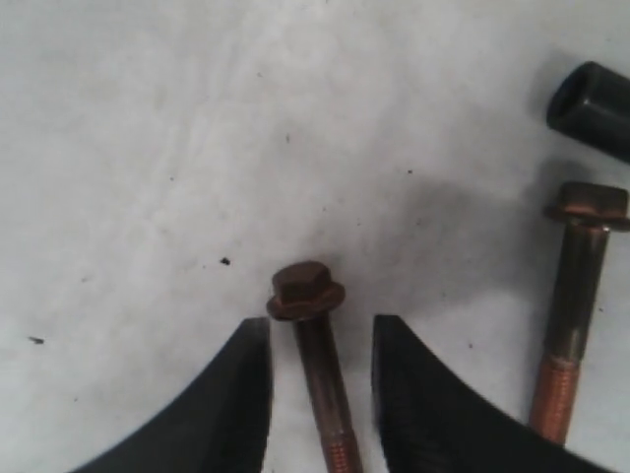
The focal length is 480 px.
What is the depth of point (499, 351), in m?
0.138
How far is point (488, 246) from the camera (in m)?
0.134
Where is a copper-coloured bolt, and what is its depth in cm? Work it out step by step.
Location: (318, 380)
Opposite edges: (302, 262), (320, 441)
Size in pixels = √((320 − 302)² + (441 − 262)²) = 180 px
True size ≈ 5.1 cm
Distance = focal length × true size ÷ size in pixels = 480 × 5.1 ÷ 180 = 13.6 cm
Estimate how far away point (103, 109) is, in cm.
12.9
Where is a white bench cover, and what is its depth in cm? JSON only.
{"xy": [147, 148], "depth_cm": 13.0}
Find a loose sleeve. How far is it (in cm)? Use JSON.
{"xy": [595, 107], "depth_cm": 11.5}
